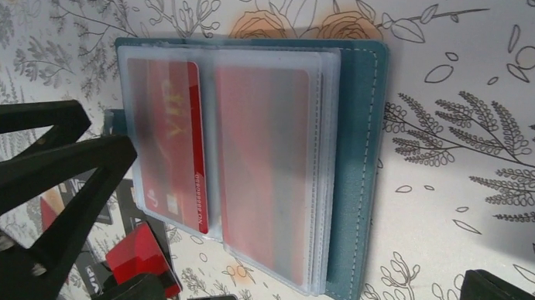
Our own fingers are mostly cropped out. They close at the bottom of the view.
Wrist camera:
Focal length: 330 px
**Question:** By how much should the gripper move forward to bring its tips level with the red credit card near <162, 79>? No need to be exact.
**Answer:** 9 cm

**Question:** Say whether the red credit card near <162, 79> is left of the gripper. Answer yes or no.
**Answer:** yes

